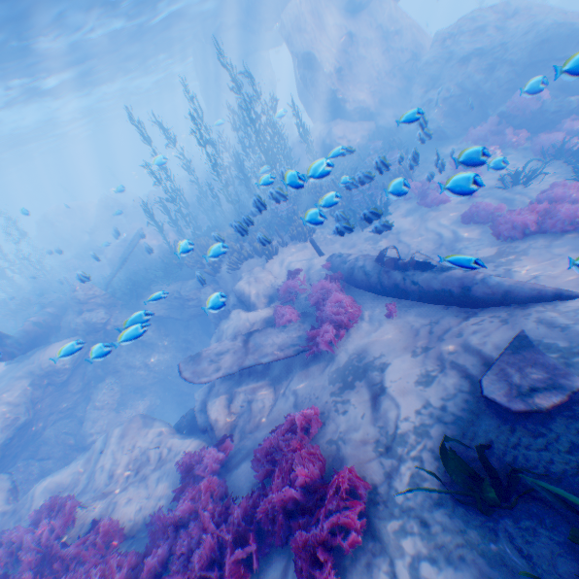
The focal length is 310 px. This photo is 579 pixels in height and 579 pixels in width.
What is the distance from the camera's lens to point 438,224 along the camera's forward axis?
11636 millimetres

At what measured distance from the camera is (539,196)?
958cm

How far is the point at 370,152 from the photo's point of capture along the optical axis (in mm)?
18391

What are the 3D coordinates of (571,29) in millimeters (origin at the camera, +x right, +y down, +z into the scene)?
(11903, -10941, 13018)

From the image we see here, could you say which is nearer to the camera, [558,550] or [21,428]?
[558,550]

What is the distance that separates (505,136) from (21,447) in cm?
2393

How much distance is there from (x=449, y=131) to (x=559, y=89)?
4.43 meters

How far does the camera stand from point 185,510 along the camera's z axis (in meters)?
5.60

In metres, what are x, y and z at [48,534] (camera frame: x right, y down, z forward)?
(-5.18, 5.27, 6.70)

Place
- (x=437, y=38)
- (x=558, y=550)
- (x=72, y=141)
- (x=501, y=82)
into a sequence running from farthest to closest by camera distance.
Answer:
(x=72, y=141)
(x=437, y=38)
(x=501, y=82)
(x=558, y=550)

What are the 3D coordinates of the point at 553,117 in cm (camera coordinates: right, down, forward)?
(1099, -717, 1281)

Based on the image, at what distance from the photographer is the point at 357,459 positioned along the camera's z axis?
4.69 meters

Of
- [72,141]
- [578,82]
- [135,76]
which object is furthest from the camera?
[72,141]

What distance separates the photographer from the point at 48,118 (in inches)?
1264

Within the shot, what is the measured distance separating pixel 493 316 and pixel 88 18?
2343cm

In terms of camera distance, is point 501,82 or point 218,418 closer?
point 218,418

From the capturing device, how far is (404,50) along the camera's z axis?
20.2 meters

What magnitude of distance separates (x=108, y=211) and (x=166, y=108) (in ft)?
149

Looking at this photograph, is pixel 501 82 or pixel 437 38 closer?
pixel 501 82

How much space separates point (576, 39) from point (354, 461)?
18805mm

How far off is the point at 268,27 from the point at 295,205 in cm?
1606

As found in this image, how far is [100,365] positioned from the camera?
51.9 feet

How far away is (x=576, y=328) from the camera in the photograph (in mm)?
4375
